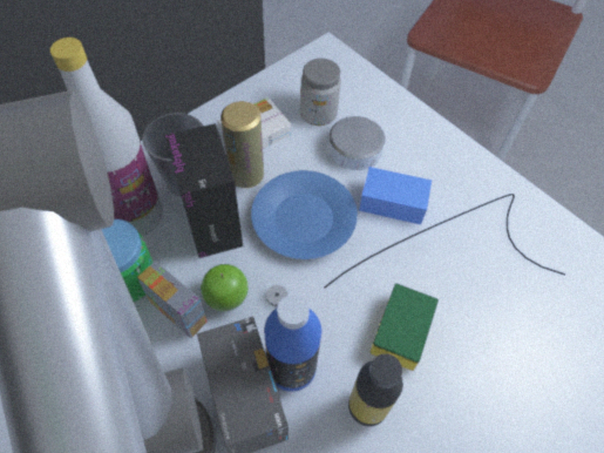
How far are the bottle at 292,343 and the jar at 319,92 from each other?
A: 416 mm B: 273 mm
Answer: A: 416 mm
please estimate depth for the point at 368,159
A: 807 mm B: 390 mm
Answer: A: 807 mm
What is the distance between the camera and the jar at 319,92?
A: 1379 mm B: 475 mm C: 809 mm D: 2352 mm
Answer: C: 809 mm
